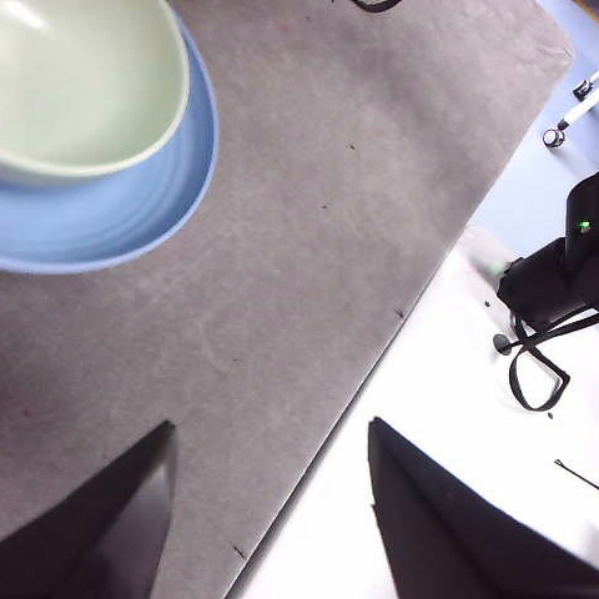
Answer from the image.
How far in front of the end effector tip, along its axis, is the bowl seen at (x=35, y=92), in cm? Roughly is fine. 27 cm
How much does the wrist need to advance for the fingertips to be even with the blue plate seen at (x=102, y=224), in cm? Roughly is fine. 23 cm
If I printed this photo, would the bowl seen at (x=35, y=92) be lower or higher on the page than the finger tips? higher
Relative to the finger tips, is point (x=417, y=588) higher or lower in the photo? lower
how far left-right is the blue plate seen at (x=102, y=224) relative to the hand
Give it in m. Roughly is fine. 0.10 m left
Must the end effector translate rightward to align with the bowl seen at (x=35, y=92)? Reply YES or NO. NO
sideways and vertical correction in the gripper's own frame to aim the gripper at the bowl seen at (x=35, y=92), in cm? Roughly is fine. 15 cm left / 7 cm up
